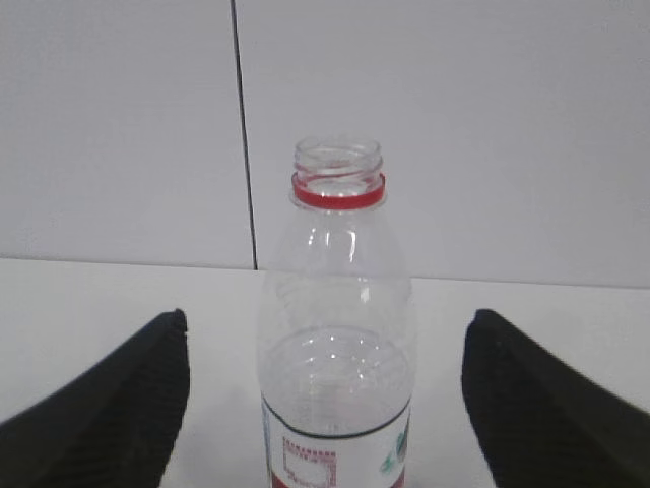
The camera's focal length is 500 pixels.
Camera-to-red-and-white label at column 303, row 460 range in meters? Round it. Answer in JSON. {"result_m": 0.19}
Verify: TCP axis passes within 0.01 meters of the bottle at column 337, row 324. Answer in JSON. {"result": false}
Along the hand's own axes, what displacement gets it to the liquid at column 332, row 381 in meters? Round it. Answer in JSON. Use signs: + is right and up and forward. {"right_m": 0.00, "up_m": -0.05, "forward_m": 0.04}
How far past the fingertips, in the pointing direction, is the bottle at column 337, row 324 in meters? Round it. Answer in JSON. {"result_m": 0.04}
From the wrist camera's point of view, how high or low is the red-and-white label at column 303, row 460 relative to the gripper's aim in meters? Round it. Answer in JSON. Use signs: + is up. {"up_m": -0.08}
